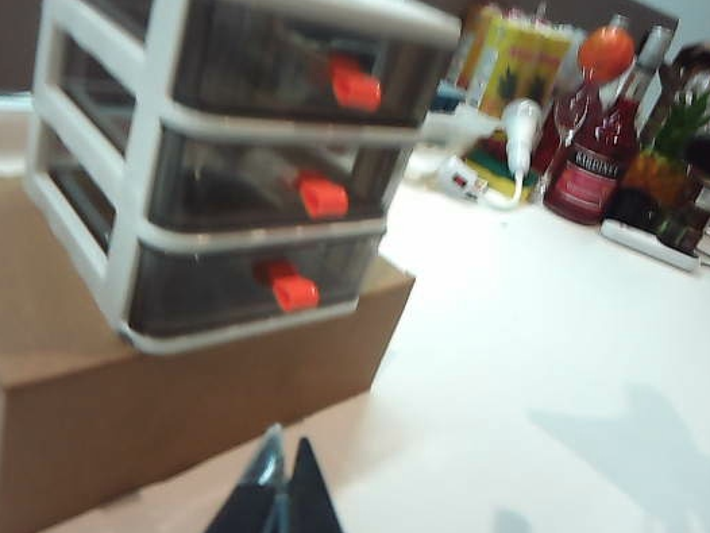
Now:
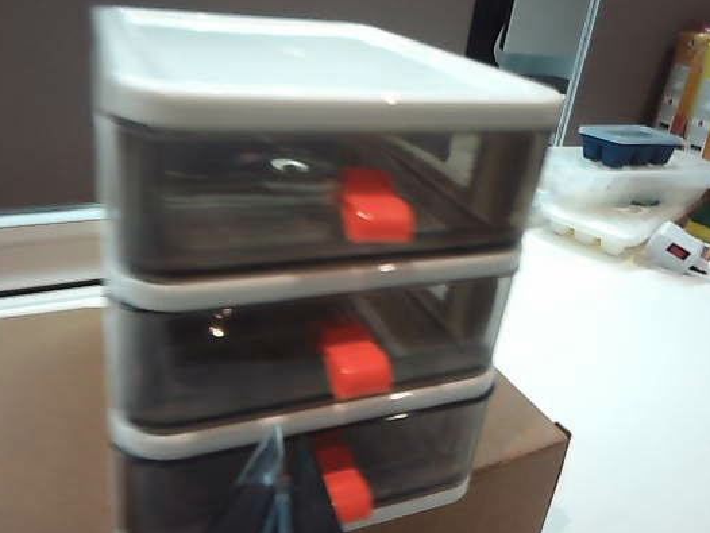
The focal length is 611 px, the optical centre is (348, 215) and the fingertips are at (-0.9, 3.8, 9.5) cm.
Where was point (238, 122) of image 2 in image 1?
[272, 4]
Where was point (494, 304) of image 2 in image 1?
[393, 172]
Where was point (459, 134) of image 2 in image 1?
[383, 42]
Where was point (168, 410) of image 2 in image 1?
[185, 219]
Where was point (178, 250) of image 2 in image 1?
[220, 92]
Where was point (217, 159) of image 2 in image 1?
[248, 30]
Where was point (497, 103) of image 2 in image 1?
[411, 22]
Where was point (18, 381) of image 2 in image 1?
out of view
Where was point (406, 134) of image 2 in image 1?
[353, 36]
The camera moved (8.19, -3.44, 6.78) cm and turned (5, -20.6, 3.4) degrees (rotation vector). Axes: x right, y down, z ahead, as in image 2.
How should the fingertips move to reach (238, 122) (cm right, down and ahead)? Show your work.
Same point in image 1: (272, 4)
Lens distortion: small
Corrected for the turn = (272, 4) rotated by (-5, 20.6, -3.4) degrees = (483, 58)
Parallax in x = 483 - 238 = 245 px
Pixels from centre = 483 - 348 = 135 px
Depth = (focal length · move right - pixels from centre · move ahead) / parallax = (611 · 8.19 - 135 · 6.78) / 245 = (5004.09 - 915.3) / 245 = 4088.79 / 245 = 16.7 cm
Right of the camera = (x - centre x) · depth / focal length = (238 - 348) · 16.7 / 611 = -3.0 cm
Down from the camera = (y - centre y) · depth / focal length = (122 - 215) · 16.7 / 611 = -2.5 cm
Offset = (right, down, depth) - fingertips = (-3.0, -2.5, 16.7) - (-0.9, 3.8, 9.5) = (-2.1, -6.3, 7.2) cm
Would the fingertips close on that exact spot? no
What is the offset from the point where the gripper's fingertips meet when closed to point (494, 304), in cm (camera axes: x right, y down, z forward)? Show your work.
Same point in image 1: (393, 172)
Lens distortion: small
Corrected for the turn = (393, 172) rotated by (-5, 20.6, -3.4) degrees = (629, 215)
Parallax in x = 629 - 494 = 135 px
Pixels from centre = 629 - 348 = 281 px
Depth = (focal length · move right - pixels from centre · move ahead) / parallax = (611 · 8.19 - 281 · 6.78) / 135 = (5004.09 - 1905.18) / 135 = 3098.91 / 135 = 23.0 cm
Right of the camera = (x - centre x) · depth / focal length = (494 - 348) · 23.0 / 611 = 5.5 cm
Down from the camera = (y - centre y) · depth / focal length = (304 - 215) · 23.0 / 611 = 3.4 cm
Offset = (right, down, depth) - fingertips = (5.5, 3.4, 23.0) - (-0.9, 3.8, 9.5) = (6.4, -0.4, 13.5) cm
Would the fingertips close on that exact spot? no
